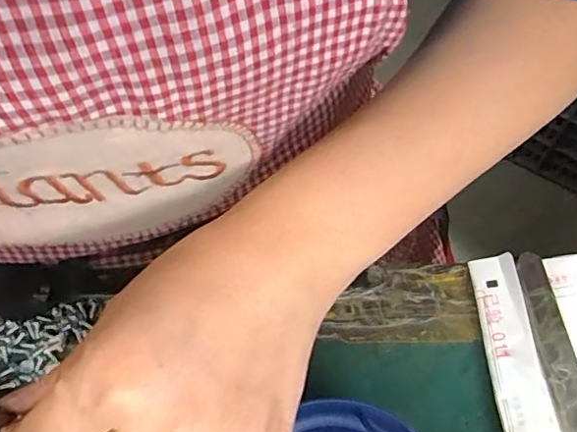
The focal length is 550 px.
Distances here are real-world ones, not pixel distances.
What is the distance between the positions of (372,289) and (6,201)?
0.169m

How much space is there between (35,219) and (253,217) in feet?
0.297

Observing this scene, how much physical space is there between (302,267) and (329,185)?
1.24 inches

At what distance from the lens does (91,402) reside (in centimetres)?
15.9

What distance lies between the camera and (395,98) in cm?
21.3

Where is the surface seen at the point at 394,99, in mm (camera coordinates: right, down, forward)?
(42, -44, 212)

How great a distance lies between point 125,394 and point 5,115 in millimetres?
80

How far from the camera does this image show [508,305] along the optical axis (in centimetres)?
27.1

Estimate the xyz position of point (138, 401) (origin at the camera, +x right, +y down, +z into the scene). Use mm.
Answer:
(-42, 52, 157)

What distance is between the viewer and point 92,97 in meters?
0.157

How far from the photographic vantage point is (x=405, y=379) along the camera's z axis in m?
0.270

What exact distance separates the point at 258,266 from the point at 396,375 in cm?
12.4

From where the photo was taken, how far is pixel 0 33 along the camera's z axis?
0.140m

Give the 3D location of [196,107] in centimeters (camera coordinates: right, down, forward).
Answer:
(-2.6, -3.2, 17.1)

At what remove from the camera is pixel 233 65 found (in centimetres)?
16.1

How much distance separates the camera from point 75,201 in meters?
0.219

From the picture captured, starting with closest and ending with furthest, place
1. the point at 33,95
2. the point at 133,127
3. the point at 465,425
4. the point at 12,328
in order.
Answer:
the point at 33,95 < the point at 133,127 < the point at 465,425 < the point at 12,328

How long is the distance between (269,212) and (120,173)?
0.054 m

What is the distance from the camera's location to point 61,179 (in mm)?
202

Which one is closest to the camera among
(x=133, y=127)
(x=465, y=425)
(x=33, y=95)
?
(x=33, y=95)

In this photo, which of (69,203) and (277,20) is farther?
(69,203)

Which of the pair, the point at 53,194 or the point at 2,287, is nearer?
the point at 53,194

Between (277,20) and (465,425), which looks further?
(465,425)
